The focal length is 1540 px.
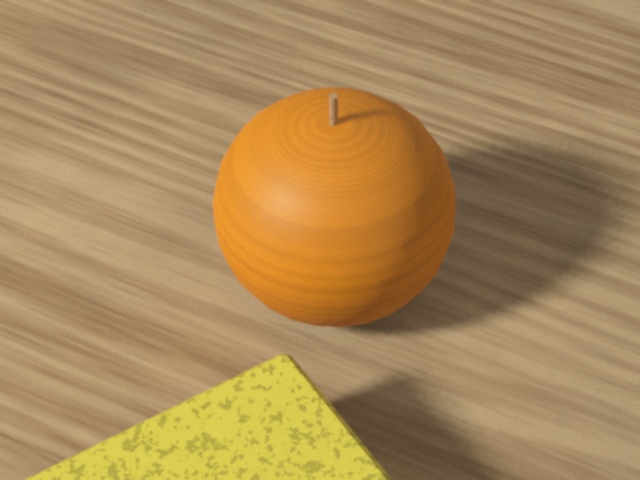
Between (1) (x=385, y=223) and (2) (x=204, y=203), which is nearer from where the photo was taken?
(1) (x=385, y=223)

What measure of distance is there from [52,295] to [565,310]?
0.526 feet

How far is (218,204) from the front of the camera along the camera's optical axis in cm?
44.9

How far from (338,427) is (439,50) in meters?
0.20

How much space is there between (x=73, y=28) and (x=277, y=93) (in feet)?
0.28

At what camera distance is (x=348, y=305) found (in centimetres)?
43.9

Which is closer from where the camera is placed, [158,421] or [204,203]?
[158,421]

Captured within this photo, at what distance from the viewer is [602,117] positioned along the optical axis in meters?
0.54

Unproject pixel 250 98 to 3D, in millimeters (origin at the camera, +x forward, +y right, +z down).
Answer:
(548, -25, -50)

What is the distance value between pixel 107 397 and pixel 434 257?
105 mm

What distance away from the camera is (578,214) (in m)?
0.50

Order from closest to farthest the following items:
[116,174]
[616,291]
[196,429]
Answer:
[196,429] < [616,291] < [116,174]

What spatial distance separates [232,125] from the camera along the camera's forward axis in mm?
538

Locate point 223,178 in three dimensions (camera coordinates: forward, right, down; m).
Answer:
(0.447, -0.028, -0.018)

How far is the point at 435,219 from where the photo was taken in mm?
439

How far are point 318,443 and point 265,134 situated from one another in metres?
0.09

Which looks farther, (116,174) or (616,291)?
(116,174)

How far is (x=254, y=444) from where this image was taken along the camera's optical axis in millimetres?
402

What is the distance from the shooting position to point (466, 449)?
0.44 meters

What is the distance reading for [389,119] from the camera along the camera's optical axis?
44.2cm

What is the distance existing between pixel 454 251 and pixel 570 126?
0.07 m

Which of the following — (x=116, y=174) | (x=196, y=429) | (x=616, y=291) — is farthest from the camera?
(x=116, y=174)

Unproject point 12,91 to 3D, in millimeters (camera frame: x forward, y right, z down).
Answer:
(552, -111, -53)
